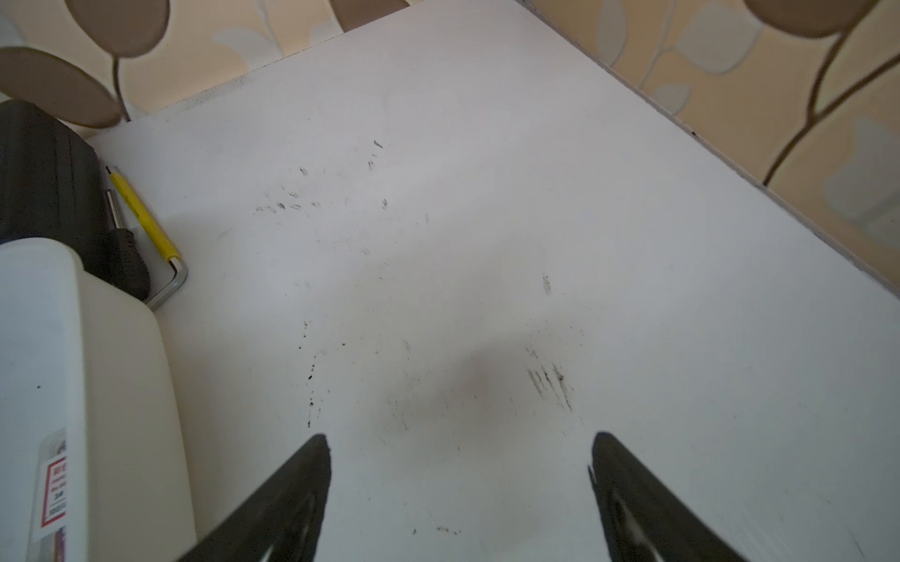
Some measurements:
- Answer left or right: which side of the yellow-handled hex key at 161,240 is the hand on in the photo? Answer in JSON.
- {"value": "right"}
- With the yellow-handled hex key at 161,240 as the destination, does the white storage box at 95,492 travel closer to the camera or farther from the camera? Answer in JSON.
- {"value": "farther"}
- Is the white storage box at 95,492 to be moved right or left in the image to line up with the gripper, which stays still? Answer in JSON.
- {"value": "right"}
